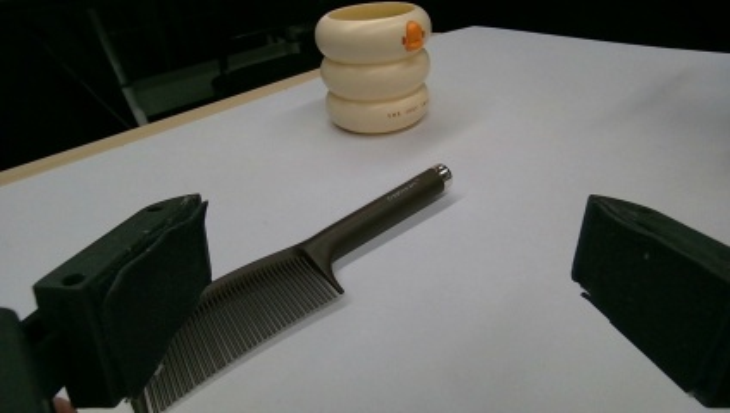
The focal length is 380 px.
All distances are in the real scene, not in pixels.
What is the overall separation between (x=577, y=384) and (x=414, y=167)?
7.42 inches

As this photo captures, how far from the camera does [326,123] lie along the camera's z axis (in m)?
0.386

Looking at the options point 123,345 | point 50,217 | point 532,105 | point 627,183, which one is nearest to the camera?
point 123,345

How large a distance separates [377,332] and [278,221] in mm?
115

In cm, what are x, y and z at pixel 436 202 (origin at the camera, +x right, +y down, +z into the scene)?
(5.0, -0.3, 26.5)

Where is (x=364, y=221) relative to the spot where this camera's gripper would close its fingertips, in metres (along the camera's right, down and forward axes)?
(-0.010, 0.002, 0.118)

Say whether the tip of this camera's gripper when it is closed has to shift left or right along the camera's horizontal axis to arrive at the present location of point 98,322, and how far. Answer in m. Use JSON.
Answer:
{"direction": "left", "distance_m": 0.051}

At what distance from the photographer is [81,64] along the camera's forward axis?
143.7 centimetres

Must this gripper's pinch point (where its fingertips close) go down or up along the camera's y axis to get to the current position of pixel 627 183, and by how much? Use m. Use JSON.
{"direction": "up", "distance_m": 0.024}

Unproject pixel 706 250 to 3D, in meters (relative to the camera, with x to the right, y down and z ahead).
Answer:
(0.060, 0.008, 0.065)

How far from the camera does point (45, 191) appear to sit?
318mm

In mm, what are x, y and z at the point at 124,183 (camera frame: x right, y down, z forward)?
(-207, -20, 319)

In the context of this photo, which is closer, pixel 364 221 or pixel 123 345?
pixel 123 345

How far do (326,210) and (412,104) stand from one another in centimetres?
14.1

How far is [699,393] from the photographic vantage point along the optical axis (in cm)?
6.1

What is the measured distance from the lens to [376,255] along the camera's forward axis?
0.227 metres

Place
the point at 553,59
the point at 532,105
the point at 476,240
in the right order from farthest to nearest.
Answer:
the point at 553,59
the point at 532,105
the point at 476,240

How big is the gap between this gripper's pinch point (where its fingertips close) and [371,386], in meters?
0.087

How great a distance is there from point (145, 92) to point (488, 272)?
1.670 meters

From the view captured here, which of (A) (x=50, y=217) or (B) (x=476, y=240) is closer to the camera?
(B) (x=476, y=240)

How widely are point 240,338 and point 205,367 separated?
0.019m

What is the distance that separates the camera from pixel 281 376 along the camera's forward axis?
6.68 inches

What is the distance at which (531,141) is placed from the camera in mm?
322

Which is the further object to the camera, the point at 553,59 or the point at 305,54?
the point at 305,54

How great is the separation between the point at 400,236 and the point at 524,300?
0.081m

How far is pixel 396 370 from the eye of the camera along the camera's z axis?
16.8 cm

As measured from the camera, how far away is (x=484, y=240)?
0.756ft
